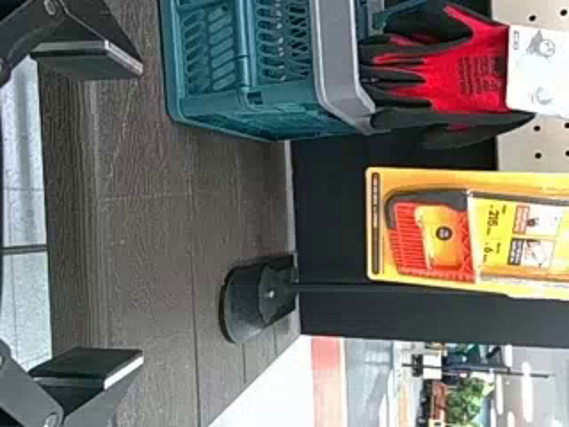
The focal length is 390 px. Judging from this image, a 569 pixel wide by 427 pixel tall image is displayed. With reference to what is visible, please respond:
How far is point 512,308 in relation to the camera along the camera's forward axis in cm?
47.3

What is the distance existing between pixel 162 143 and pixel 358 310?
0.36 meters

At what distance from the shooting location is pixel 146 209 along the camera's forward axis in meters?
0.32

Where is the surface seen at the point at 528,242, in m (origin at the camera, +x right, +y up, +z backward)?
(0.223, -0.027, -0.330)

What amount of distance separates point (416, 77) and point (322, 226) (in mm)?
268

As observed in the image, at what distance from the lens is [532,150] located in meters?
0.39

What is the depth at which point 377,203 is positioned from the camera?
1.238 feet

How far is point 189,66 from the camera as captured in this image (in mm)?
330

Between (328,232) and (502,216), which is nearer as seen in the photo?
(502,216)

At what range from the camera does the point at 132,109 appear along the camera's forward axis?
0.997 ft

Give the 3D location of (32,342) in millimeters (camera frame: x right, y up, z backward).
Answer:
(-590, -305, -977)

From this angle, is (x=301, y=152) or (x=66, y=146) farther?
(x=301, y=152)

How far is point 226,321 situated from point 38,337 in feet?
2.64

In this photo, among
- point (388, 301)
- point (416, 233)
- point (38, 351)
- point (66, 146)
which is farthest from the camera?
point (38, 351)

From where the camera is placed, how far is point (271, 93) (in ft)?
0.98

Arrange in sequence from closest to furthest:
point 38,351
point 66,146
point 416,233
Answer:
point 66,146 < point 416,233 < point 38,351

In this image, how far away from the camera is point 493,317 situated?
18.99 inches

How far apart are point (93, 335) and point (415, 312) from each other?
401 millimetres

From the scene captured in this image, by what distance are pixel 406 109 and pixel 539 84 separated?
11.4 centimetres

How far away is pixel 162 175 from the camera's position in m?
0.33

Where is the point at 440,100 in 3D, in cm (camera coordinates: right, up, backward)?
(14.2, 10.3, -33.8)

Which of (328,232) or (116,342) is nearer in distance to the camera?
(116,342)

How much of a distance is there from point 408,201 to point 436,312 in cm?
23.2
